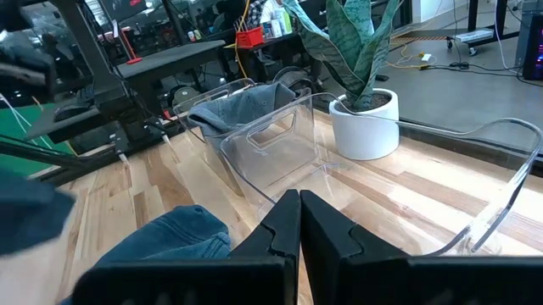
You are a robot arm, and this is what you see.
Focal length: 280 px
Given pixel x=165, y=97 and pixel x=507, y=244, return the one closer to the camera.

pixel x=507, y=244

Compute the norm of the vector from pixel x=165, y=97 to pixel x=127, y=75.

~17.1cm

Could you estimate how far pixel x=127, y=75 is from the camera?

~105.7cm

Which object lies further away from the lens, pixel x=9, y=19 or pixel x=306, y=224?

pixel x=9, y=19

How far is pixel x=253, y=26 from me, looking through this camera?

~215.6cm

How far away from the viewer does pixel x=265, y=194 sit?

~39.5cm

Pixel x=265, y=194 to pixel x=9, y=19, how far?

~40.6cm

